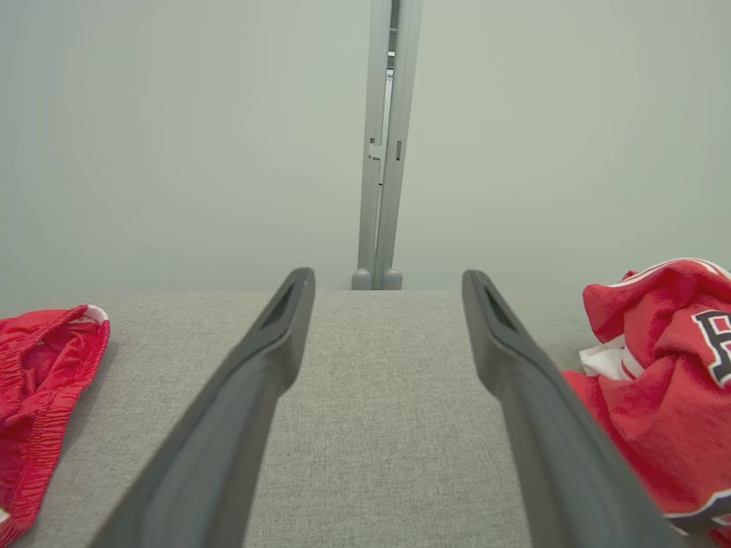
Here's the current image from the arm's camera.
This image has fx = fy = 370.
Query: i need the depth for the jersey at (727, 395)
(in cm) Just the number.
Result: 16.2
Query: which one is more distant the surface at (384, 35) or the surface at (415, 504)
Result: surface at (384, 35)
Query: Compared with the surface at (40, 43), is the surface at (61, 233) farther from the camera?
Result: yes
